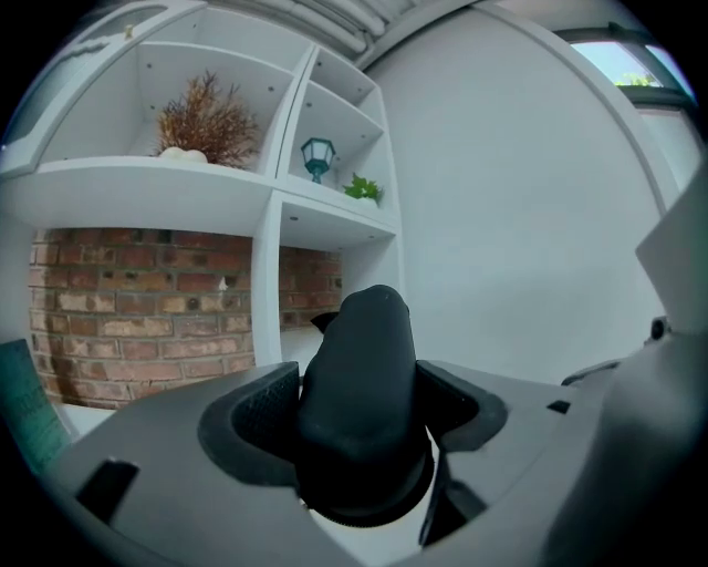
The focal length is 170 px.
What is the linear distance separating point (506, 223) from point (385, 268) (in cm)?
32.0

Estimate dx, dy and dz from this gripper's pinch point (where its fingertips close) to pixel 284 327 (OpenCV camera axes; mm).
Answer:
(-230, 89, 384)

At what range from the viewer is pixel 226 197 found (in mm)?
199

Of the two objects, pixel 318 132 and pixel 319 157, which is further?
pixel 318 132

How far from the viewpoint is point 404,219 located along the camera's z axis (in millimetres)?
409

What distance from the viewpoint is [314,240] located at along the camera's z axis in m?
0.40

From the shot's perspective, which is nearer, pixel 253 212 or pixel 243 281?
pixel 253 212

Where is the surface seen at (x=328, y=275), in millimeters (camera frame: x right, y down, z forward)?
(-102, -25, 610)

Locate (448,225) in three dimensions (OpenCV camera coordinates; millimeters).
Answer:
(254, -155, 409)

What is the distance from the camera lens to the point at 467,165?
1.193ft

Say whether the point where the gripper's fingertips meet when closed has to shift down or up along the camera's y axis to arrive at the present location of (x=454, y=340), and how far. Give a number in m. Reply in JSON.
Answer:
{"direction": "down", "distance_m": 0.102}

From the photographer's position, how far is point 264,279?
0.20 meters

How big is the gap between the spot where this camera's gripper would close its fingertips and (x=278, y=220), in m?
0.20

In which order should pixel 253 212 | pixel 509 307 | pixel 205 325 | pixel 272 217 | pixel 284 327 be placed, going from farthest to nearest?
pixel 284 327 > pixel 205 325 > pixel 509 307 > pixel 253 212 > pixel 272 217

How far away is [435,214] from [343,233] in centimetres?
27.7

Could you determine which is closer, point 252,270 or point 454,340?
point 252,270

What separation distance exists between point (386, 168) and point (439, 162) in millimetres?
189

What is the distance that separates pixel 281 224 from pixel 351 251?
247mm

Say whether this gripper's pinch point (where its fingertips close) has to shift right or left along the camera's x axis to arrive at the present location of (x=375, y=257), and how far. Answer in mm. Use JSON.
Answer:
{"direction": "right", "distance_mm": 43}

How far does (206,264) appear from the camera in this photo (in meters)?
0.36

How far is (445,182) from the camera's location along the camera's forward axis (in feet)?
1.35

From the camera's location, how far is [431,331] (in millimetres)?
435

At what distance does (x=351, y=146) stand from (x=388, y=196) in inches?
9.74

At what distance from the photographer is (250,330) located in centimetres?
42.4

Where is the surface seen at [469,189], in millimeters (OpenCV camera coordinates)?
(308, -249, 366)

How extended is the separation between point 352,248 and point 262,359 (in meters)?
0.36

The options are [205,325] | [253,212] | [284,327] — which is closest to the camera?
[253,212]
